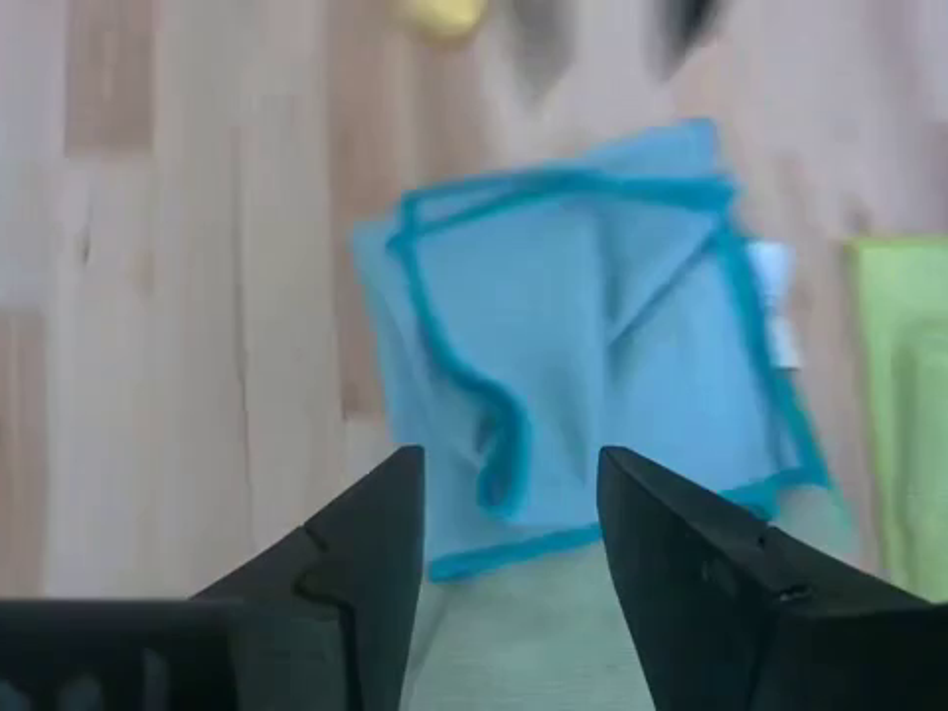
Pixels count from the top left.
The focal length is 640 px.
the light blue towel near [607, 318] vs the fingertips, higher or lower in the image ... Higher
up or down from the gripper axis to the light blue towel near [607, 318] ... Down
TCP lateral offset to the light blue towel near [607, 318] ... Right: 6.1 centimeters
